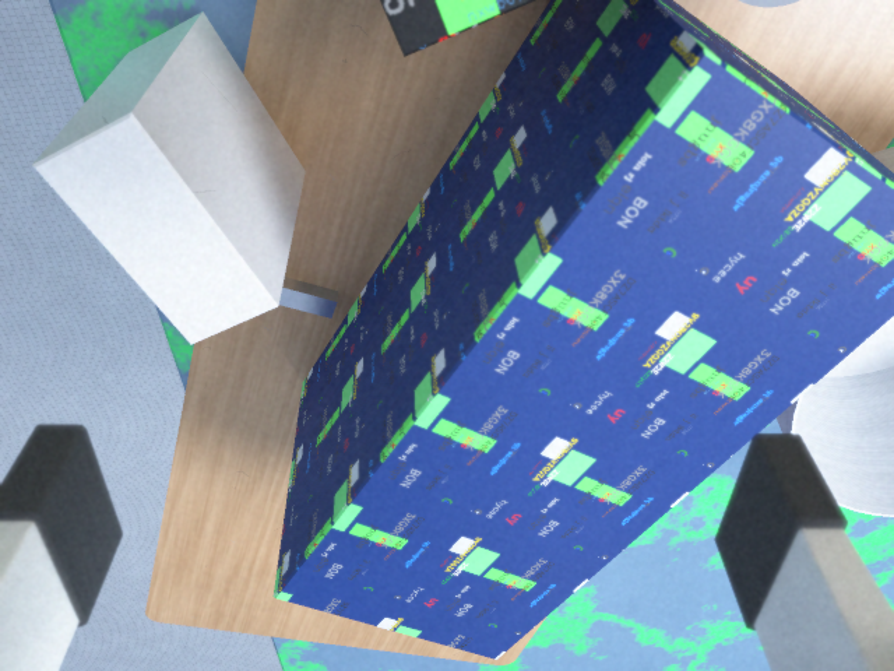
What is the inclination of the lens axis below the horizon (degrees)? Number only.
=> 52
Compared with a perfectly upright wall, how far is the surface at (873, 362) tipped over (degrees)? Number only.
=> 90
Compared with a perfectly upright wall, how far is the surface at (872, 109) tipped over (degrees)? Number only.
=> 90
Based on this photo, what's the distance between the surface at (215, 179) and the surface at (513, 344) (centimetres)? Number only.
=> 10
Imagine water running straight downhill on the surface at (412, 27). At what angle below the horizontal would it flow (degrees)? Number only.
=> 0
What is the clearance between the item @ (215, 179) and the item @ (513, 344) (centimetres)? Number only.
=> 4
